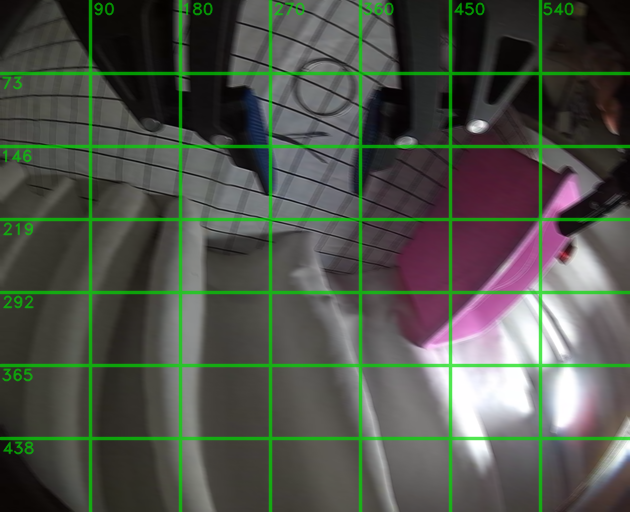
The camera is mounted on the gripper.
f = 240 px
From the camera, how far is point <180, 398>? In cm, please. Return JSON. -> {"answer_cm": 12.8}
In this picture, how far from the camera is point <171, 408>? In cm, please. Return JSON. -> {"answer_cm": 11.8}
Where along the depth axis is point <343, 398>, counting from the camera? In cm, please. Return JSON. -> {"answer_cm": 20.1}
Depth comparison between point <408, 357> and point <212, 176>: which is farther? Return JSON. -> {"answer": "point <408, 357>"}
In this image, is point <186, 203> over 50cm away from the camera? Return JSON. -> {"answer": false}
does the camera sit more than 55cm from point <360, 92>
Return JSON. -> {"answer": false}
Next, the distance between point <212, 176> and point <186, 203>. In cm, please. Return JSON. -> {"answer_cm": 4.9}
